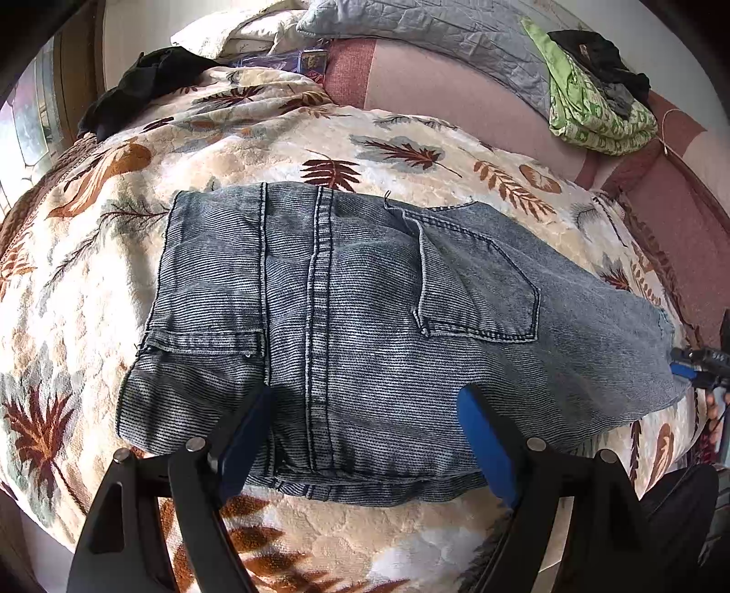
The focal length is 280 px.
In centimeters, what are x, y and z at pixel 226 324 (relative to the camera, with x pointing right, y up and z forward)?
(-6.4, -0.5, 11.9)

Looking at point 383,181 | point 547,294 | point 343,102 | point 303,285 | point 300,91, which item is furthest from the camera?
point 343,102

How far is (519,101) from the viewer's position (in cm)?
44.4

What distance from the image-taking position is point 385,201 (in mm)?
192

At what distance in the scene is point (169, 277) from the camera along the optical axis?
12.8 cm

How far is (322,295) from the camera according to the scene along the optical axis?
12.7 centimetres

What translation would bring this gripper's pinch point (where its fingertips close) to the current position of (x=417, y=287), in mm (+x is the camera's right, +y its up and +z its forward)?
(27, 48, 7)

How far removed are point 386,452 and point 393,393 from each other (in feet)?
0.08

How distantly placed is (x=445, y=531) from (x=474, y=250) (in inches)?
7.46

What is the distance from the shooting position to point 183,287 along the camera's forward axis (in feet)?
0.41

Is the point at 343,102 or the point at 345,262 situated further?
the point at 343,102

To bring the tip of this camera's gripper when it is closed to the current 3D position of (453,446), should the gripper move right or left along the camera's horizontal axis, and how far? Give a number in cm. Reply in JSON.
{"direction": "right", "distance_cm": 3.8}

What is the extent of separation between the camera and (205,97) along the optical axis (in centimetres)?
34.3

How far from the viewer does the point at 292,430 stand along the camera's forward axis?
10.4 centimetres

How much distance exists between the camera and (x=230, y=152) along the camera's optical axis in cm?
23.1

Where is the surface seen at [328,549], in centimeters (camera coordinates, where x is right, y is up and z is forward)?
(-1.7, -11.4, 9.9)

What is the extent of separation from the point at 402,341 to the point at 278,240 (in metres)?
0.09

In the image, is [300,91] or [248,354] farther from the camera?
[300,91]

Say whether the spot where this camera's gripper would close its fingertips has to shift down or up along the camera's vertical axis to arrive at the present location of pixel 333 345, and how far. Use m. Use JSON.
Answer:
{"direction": "up", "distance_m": 0.021}

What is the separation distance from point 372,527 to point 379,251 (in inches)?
5.57

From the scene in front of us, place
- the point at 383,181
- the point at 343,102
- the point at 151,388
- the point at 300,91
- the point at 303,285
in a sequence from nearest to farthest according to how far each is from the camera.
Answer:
the point at 151,388 < the point at 303,285 < the point at 383,181 < the point at 300,91 < the point at 343,102

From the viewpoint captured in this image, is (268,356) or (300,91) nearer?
(268,356)

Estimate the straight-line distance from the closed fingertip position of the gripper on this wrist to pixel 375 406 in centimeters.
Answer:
2.0

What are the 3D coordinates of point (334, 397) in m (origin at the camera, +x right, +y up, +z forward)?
(-0.012, -0.035, 0.111)

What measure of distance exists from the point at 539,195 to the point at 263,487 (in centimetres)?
52.8

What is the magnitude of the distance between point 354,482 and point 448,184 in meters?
0.33

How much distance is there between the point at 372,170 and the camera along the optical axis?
0.941 feet
